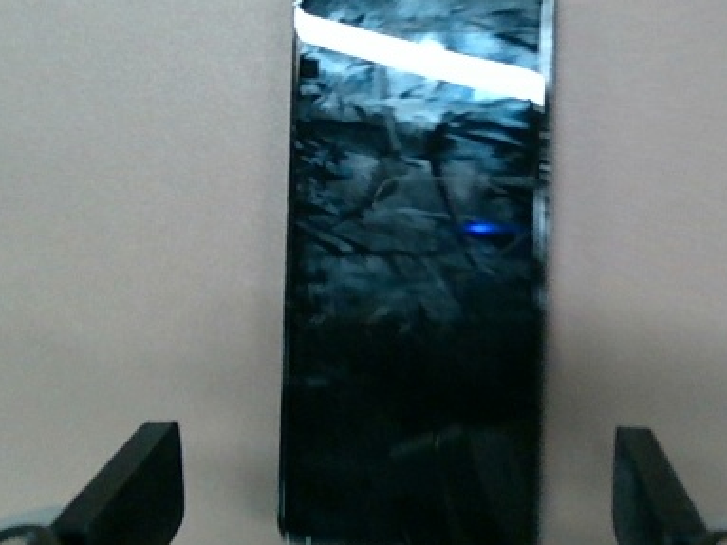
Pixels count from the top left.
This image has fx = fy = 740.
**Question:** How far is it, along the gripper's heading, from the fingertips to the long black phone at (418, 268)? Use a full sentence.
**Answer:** Measured along the approach axis, the fingertips are short of the long black phone at (418, 268) by 4 centimeters.

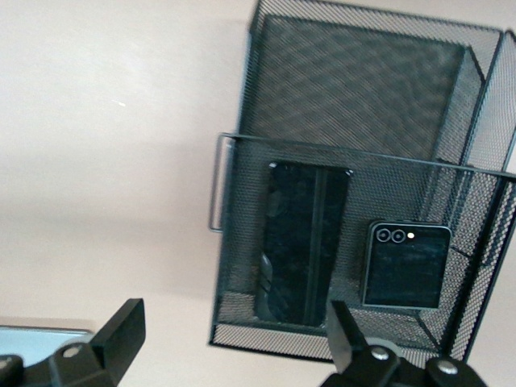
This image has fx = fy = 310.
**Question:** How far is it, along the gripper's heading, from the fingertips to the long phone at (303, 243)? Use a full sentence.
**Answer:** Measured along the approach axis, the fingertips are short of the long phone at (303, 243) by 12 centimeters.

